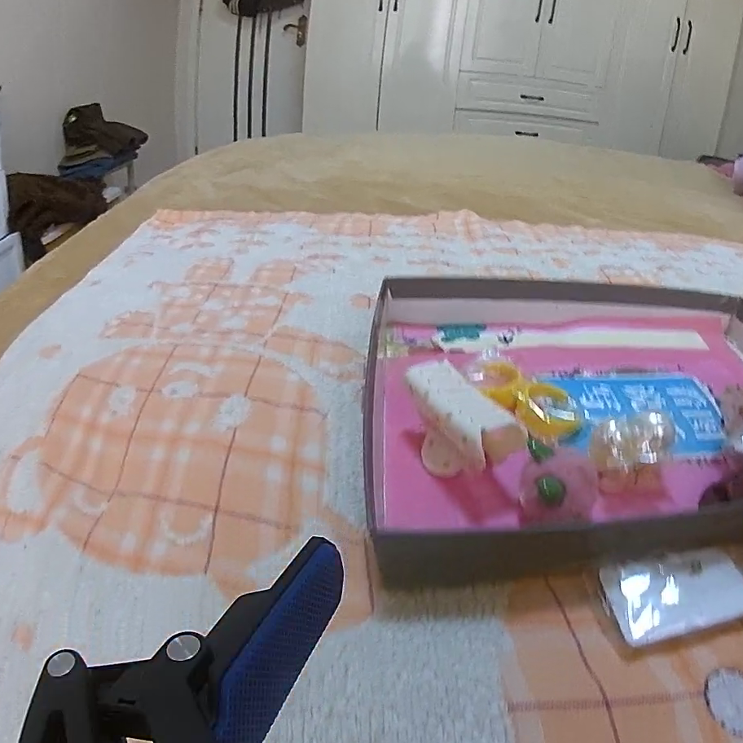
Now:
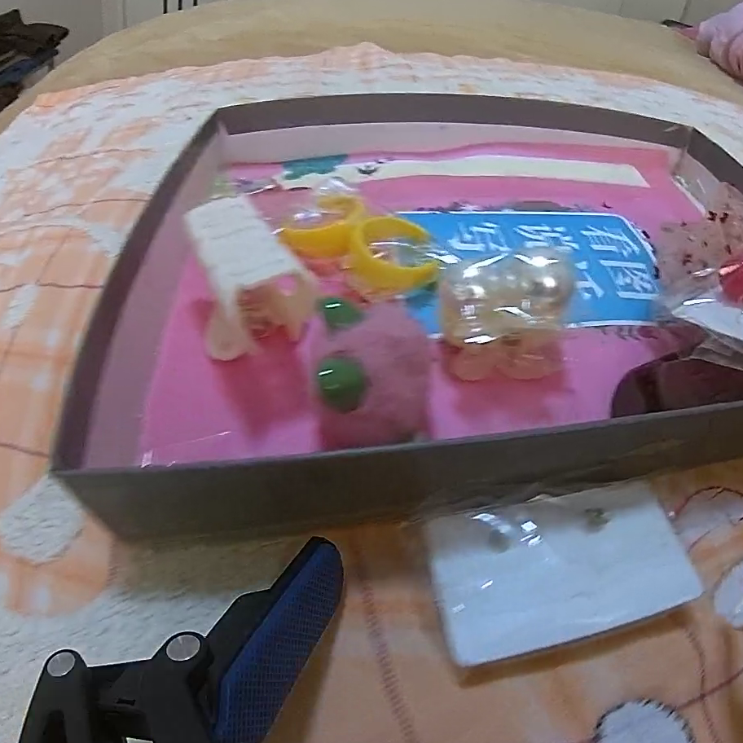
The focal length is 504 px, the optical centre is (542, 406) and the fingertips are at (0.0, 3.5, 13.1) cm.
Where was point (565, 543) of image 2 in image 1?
[680, 581]
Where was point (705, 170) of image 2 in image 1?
out of view
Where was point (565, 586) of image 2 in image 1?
[681, 605]
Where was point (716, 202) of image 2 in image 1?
out of view
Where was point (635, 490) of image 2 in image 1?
[717, 552]
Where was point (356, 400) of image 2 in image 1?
[560, 501]
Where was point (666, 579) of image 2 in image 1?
[738, 601]
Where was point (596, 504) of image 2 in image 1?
[697, 559]
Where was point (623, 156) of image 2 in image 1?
[688, 324]
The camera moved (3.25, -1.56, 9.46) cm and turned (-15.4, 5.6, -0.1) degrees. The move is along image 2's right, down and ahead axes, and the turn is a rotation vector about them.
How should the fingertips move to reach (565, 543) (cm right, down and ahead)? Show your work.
Same point in image 1: (680, 581)
Lens distortion: too large to triangulate
Depth by eye ≈ 12.2 cm
Right of the camera = (x − centre x) × depth ÷ focal length = (565 − 542) × 12.2 ÷ 504 = 0.6 cm
Down from the camera = (y − centre y) × depth ÷ focal length = (543 − 406) × 12.2 ÷ 504 = 3.3 cm
From the fingertips = (right, down, depth) − fingertips = (0.6, 3.3, 12.2) − (0.0, 3.5, 13.1) = (0.6, -0.2, -0.9) cm
Between the fingers? yes
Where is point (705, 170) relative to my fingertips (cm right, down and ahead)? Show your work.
Same point in image 1: out of view, so can't triangulate
Depth by eye ≈ 29.1 cm
Right of the camera ≈ 10.6 cm
Down from the camera ≈ -15.4 cm
From the fingertips = (right, down, depth) − fingertips = (10.6, -15.4, 29.1) − (0.0, 3.5, 13.1) = (10.6, -18.9, 16.0) cm
Between the fingers? no
